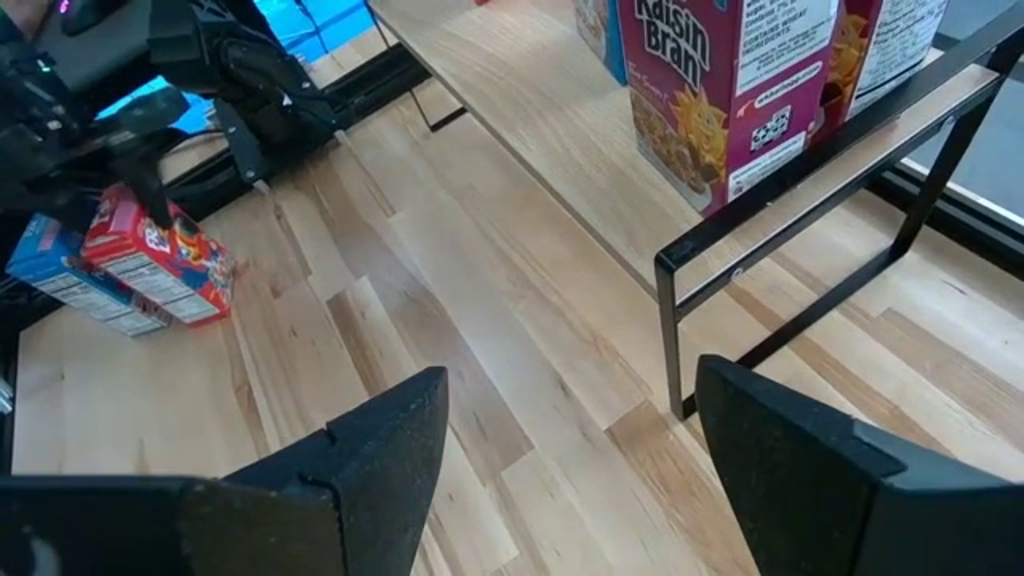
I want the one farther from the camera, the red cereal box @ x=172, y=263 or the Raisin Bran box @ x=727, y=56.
The red cereal box is the farther one.
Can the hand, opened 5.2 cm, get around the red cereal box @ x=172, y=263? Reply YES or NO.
NO
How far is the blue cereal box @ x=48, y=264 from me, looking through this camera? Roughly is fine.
Somewhere near 41 cm.
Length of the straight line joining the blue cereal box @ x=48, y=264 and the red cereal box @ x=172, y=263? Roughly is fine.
The distance is about 8 cm.
